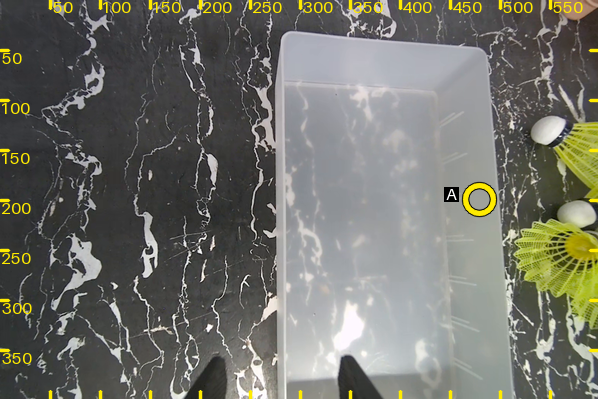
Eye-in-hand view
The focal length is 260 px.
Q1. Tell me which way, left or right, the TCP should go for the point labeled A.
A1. Right

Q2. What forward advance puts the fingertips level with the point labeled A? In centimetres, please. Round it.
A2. 15 centimetres

